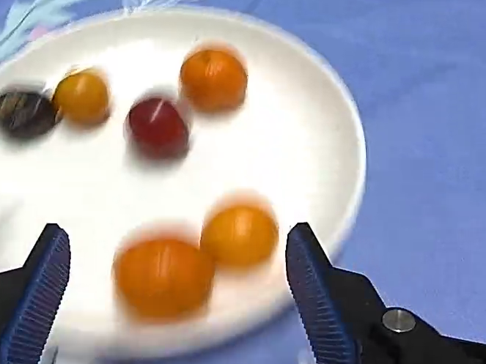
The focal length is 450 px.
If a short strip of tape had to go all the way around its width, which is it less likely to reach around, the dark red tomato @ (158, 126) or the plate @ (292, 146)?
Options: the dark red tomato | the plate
the plate

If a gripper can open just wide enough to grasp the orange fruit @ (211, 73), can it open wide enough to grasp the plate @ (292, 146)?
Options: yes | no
no

